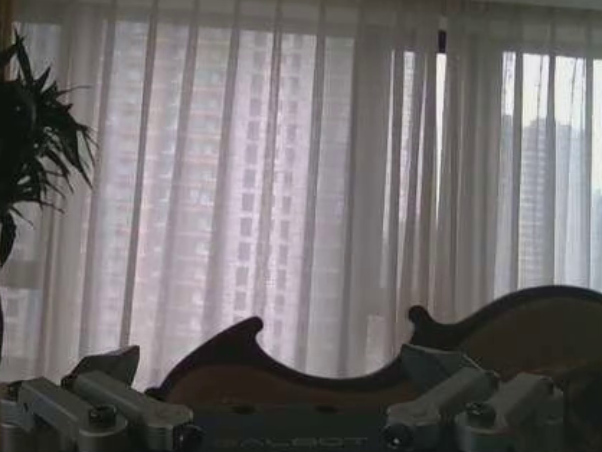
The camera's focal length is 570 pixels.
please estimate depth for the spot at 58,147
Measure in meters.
From the lens, the spot at 58,147 is about 1.972 m away.

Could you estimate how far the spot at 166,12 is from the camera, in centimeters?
Looking through the camera, the spot at 166,12 is about 253.4 cm away.

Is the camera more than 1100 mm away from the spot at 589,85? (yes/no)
yes

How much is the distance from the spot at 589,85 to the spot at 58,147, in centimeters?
Going straight from the spot at 589,85 to the spot at 58,147 covers 237.8 cm.

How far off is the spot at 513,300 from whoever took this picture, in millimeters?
From where the picture was taken, the spot at 513,300 is about 1984 mm away.

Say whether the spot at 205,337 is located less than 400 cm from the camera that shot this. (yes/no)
yes

